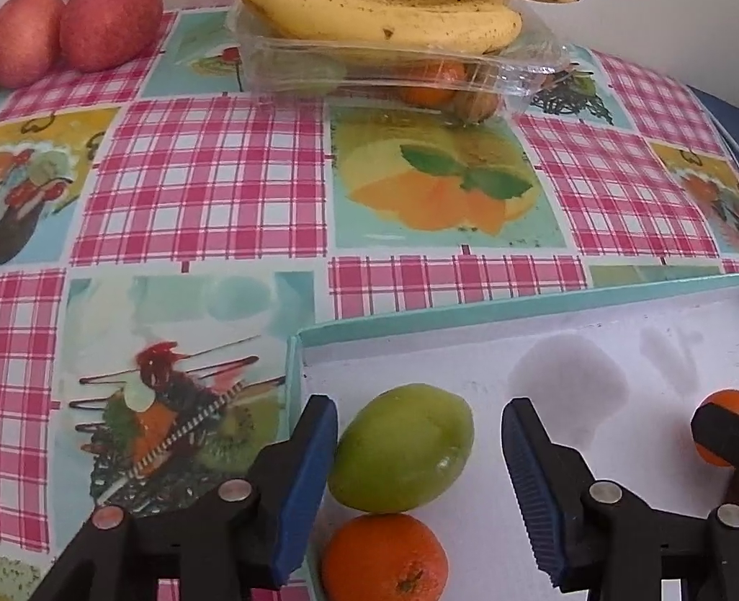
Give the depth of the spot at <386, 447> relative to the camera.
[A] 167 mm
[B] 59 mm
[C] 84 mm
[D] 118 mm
[D] 118 mm
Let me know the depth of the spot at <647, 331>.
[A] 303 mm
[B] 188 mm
[B] 188 mm
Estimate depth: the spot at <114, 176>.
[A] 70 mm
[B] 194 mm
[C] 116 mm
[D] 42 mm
[B] 194 mm
